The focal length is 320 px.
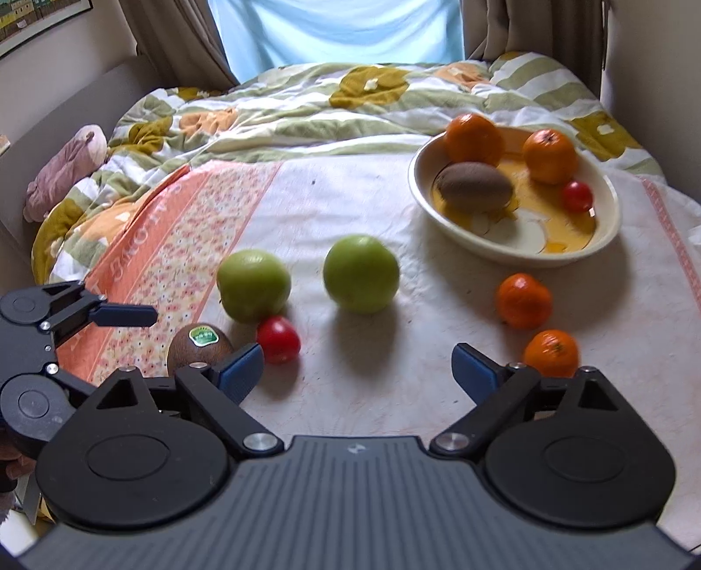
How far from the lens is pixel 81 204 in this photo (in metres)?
0.74

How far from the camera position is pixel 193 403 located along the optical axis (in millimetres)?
70

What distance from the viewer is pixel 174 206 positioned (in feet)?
1.26

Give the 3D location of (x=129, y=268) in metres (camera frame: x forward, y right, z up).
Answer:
(0.319, -0.263, 0.001)

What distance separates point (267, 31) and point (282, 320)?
1.63m

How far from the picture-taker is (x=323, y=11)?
3.774 ft

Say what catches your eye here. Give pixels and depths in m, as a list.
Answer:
- bowl [611, 228]: 0.198 m

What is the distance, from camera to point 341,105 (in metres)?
0.89

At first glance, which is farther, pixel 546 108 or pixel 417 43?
pixel 417 43

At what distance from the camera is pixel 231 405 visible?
2.73 inches

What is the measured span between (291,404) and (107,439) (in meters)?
0.16

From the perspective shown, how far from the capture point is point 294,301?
0.823 ft

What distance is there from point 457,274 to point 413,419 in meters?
0.12

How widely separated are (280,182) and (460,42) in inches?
52.64

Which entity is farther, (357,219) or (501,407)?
(357,219)

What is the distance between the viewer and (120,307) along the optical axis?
19.4cm

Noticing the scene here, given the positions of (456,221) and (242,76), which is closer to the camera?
(456,221)

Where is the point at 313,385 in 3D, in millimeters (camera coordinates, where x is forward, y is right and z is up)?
(204, -26, -75)
